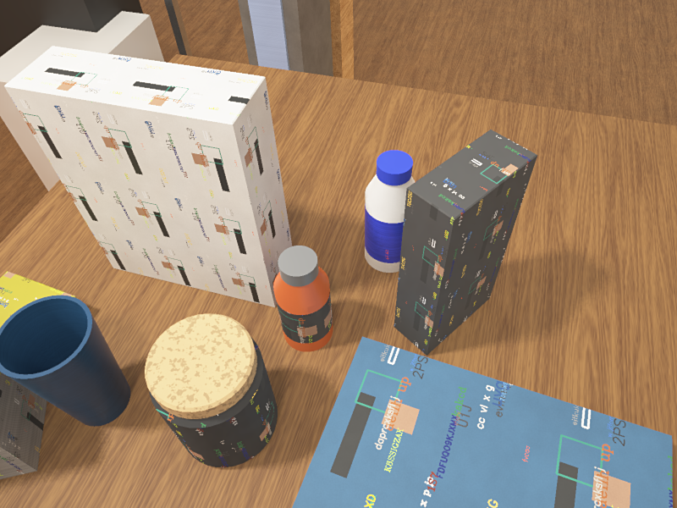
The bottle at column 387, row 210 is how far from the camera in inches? 17.6
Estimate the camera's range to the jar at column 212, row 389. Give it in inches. 12.8
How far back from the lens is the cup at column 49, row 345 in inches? 15.6
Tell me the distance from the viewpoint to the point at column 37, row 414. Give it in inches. 16.4
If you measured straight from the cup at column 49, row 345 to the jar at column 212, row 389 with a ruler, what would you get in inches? 6.2
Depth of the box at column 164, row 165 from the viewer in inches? 14.9
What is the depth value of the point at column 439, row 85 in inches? 92.5
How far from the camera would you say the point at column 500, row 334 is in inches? 18.3
